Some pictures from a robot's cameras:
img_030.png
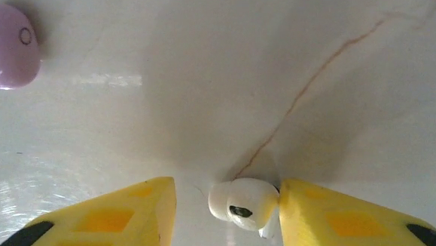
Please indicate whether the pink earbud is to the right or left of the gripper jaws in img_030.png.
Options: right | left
left
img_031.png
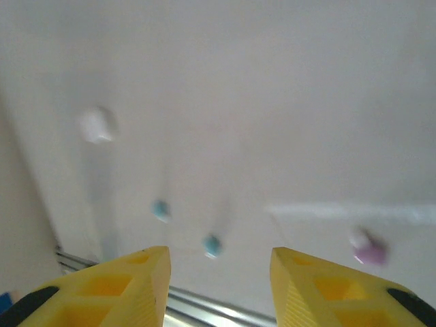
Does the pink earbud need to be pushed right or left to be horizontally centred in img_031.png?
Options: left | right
left
